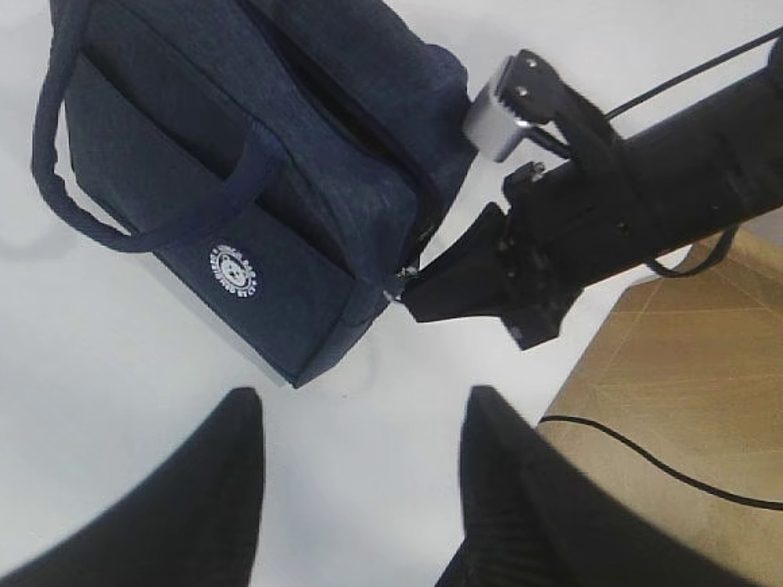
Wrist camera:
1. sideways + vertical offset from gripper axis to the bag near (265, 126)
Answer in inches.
Move 1.5 in left and 1.2 in up.
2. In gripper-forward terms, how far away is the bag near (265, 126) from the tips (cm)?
Around 16.1 cm forward.
